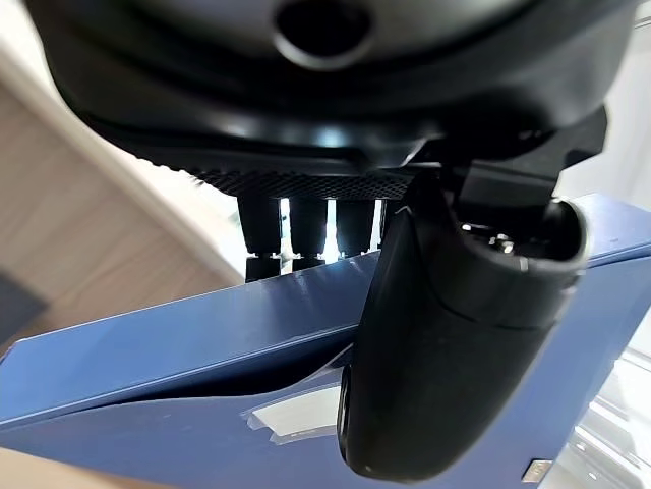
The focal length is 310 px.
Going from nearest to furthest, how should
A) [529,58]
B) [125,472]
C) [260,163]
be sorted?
[529,58] → [260,163] → [125,472]

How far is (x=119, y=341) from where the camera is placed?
103 millimetres

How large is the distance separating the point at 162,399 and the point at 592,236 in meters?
0.149

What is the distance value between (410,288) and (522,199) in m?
0.027

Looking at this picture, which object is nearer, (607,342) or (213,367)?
(213,367)

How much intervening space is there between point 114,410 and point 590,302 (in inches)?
6.42

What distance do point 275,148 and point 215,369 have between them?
0.066 metres

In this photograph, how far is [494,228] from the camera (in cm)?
6.2

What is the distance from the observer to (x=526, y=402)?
0.143 metres

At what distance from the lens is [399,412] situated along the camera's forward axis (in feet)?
0.238

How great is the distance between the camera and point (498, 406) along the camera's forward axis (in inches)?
2.71

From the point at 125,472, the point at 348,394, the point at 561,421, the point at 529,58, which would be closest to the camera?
the point at 529,58

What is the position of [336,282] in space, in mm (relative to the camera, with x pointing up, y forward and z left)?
(-9, 105, 1)

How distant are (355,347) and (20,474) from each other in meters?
0.126

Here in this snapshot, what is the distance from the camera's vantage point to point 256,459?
0.117 m

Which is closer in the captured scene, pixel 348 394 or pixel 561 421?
pixel 348 394

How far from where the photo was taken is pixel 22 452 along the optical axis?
0.094 meters

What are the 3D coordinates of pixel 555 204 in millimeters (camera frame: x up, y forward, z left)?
(10, 61, -43)

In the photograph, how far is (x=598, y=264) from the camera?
10.1 centimetres

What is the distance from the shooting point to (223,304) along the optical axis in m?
0.104

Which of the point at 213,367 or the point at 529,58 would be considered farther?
the point at 213,367

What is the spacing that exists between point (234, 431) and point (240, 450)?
0.043 ft

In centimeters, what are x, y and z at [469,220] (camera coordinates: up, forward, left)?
(0.7, 6.1, -2.6)
